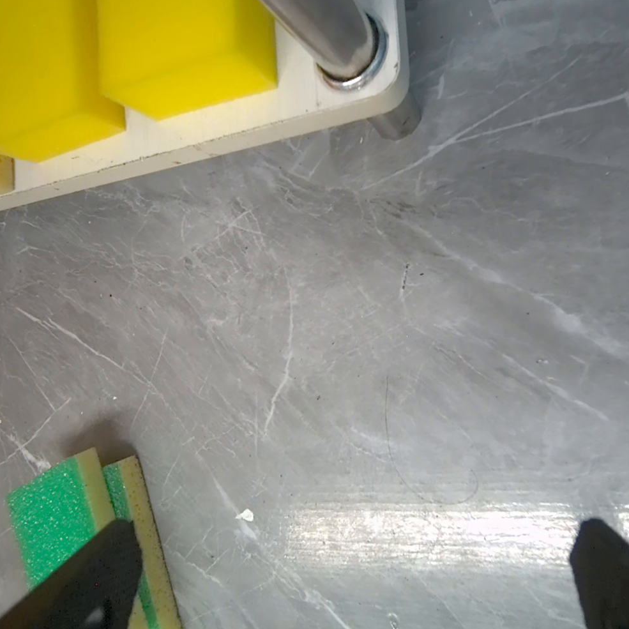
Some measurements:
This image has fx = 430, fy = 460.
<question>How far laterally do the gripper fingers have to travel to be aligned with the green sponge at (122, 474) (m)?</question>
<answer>0.158 m to the left</answer>
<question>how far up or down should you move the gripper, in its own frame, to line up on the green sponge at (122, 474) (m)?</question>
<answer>0.142 m down</answer>
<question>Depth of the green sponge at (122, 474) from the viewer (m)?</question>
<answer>about 0.288 m</answer>
